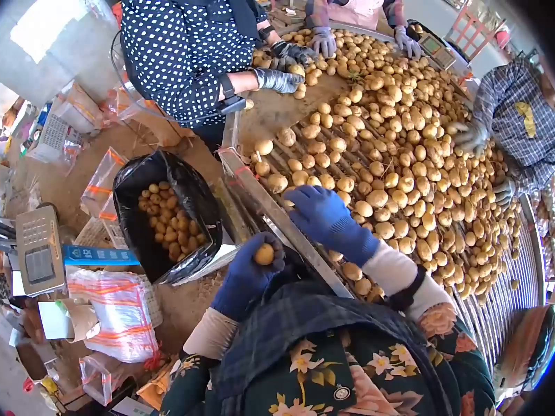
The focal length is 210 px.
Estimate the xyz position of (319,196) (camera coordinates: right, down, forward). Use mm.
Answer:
(67, -18, 342)

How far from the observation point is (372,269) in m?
0.30

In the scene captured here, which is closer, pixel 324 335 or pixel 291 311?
pixel 324 335

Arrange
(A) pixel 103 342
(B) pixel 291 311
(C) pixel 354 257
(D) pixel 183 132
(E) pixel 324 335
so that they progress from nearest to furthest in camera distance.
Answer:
1. (E) pixel 324 335
2. (B) pixel 291 311
3. (C) pixel 354 257
4. (A) pixel 103 342
5. (D) pixel 183 132

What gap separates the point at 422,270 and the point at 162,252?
0.87 metres

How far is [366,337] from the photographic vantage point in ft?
0.64

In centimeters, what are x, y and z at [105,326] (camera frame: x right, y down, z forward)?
(-82.1, 57.7, 65.2)

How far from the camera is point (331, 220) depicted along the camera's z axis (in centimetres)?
32.7

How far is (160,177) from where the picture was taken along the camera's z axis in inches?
30.54

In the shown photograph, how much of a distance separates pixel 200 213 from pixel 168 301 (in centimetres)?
90.3

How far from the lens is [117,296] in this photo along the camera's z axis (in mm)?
763

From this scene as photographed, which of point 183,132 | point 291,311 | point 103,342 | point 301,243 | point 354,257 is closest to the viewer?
point 291,311

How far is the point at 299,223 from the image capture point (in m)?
0.38

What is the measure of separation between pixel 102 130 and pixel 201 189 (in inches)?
63.88

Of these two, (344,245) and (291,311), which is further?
(344,245)

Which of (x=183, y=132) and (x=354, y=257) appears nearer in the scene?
(x=354, y=257)

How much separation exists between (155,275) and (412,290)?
2.694 feet

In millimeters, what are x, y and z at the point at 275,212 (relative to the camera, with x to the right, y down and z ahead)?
(-5, 10, 442)

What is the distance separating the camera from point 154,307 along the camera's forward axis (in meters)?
1.11

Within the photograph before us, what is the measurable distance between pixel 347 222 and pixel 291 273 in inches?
16.46

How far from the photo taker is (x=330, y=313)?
22.4 cm

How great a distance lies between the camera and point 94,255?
50.8 centimetres

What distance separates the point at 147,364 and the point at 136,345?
15.8 centimetres
